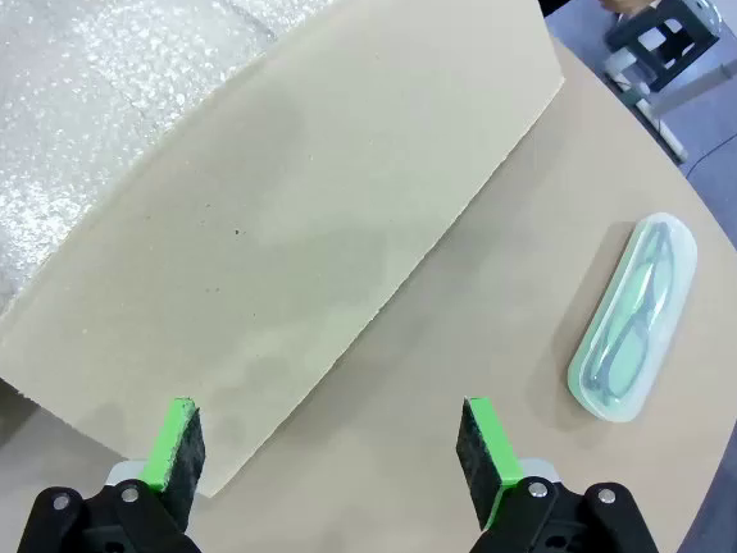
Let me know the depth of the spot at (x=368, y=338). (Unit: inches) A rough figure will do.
10 inches
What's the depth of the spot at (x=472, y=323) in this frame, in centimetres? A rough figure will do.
26 centimetres
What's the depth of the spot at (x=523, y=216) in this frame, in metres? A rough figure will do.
0.28 metres
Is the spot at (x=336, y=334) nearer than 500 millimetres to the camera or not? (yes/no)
yes
